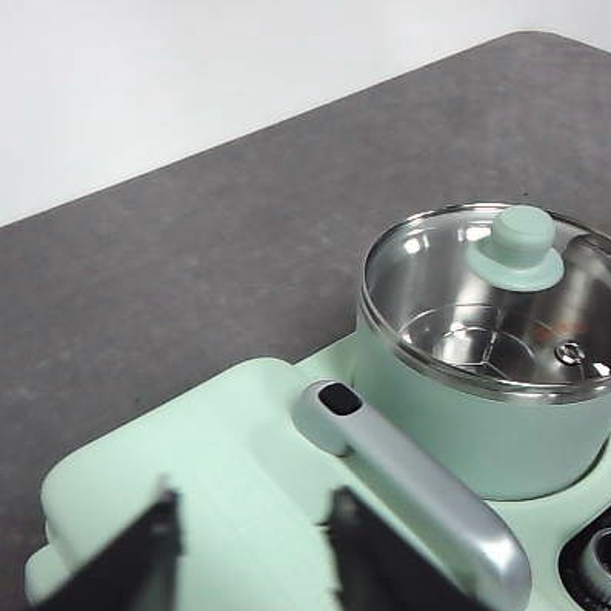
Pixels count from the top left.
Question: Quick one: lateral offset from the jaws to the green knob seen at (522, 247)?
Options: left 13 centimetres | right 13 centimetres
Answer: right 13 centimetres

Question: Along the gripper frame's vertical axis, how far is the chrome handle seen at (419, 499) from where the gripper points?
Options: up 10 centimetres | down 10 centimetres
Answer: down 10 centimetres

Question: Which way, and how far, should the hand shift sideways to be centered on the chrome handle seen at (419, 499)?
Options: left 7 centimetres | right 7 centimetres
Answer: right 7 centimetres

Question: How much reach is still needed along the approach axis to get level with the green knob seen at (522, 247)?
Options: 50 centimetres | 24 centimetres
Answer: 24 centimetres

